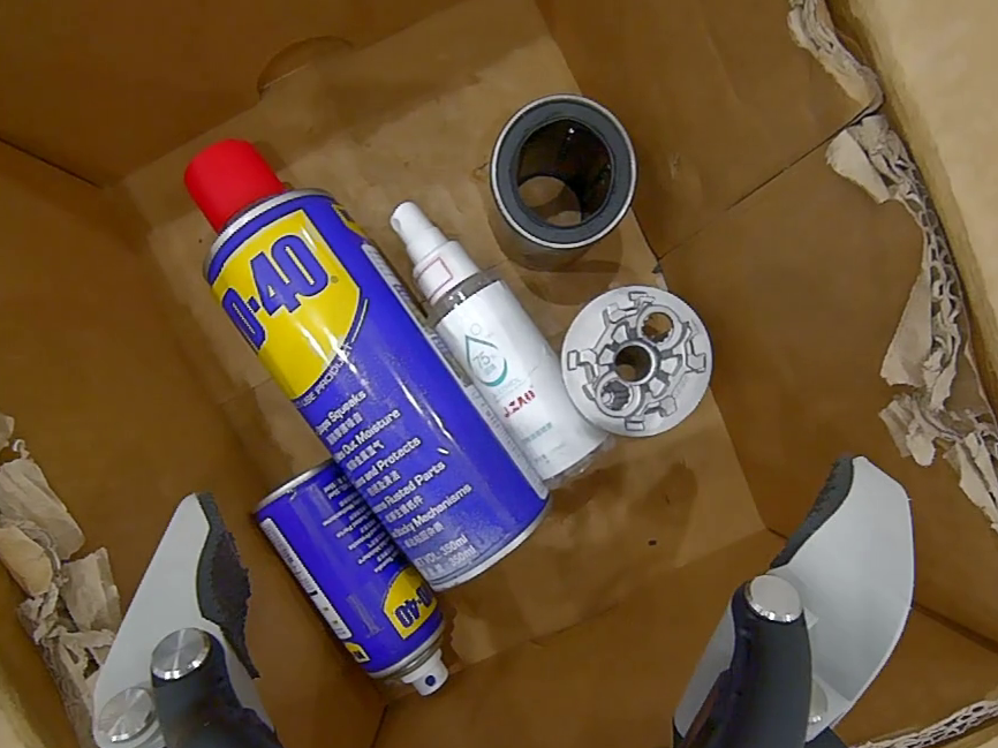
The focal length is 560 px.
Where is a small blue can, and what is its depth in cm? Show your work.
Position in the image: (331, 541)
Edges: (285, 484), (440, 686)
Apparent span = sqrt((440 - 285)^2 + (686 - 484)^2) = 255 px
Real span: about 11.4 cm
Depth = focal length * real span / apparent span = 560 * 11.4 / 255 = 25.0 cm
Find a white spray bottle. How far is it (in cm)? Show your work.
Position in the image: (479, 317)
Edges: (398, 206), (585, 466)
Apparent span = sqrt((585 - 398)^2 + (466 - 206)^2) = 320 px
Real span: about 13.8 cm
Depth = focal length * real span / apparent span = 560 * 13.8 / 320 = 24.1 cm
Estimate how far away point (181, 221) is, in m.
0.261
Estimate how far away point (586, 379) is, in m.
0.218
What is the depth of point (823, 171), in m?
0.131
